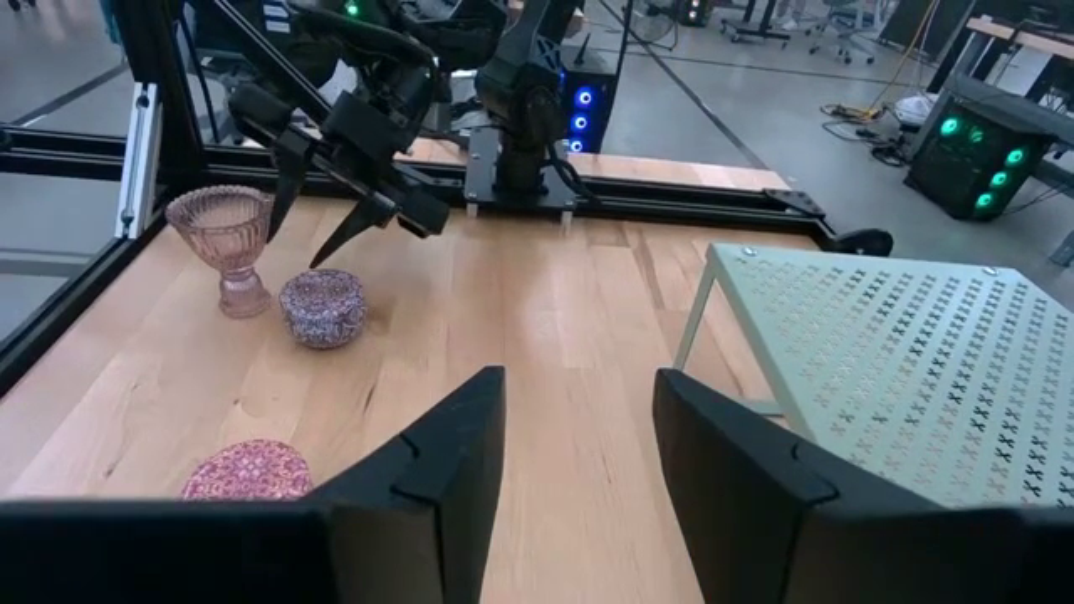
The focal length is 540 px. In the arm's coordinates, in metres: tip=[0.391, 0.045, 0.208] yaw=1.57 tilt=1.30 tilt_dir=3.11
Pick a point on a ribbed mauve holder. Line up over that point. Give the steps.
Ribbed mauve holder: pixel (218, 215)
Where the gripper would land: below the image
Offset right in the image ~ -0.241 m
Offset up in the image ~ 0.295 m
Image right, in the arm's axes = (cos(yaw), sin(yaw)) = (cos(1.57), sin(1.57)) = (0.001, 1.000)
Image up, in the arm's axes = (-sin(yaw), cos(yaw)) = (-1.000, 0.001)
Move = offset right * image right + offset up * image up = -0.241 * (0.001, 1.000) + 0.295 * (-1.000, 0.001) = (-0.295, -0.241) m
Goal = tip + move = (0.391, 0.045) + (-0.295, -0.241) = (0.096, -0.196) m
Distance to move = sqrt((-0.295)**2 + (-0.241)**2) = 0.381 m
Lined up to begin with (within 0.02 m)? 0.381 >= 0.02, so no
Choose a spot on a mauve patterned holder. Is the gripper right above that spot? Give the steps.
Mauve patterned holder: pixel (323, 301)
Where the gripper would land: below the image
Offset right in the image ~ -0.153 m
Offset up in the image ~ 0.251 m
Image right, in the arm's axes = (cos(yaw), sin(yaw)) = (cos(1.57), sin(1.57)) = (0.001, 1.000)
Image up, in the arm's axes = (-sin(yaw), cos(yaw)) = (-1.000, 0.001)
Move = offset right * image right + offset up * image up = -0.153 * (0.001, 1.000) + 0.251 * (-1.000, 0.001) = (-0.251, -0.153) m
Goal = tip + move = (0.391, 0.045) + (-0.251, -0.153) = (0.140, -0.108) m
Distance to move = sqrt((-0.251)**2 + (-0.153)**2) = 0.294 m
Lined up (within 0.02 m)? 0.294 >= 0.02, so no
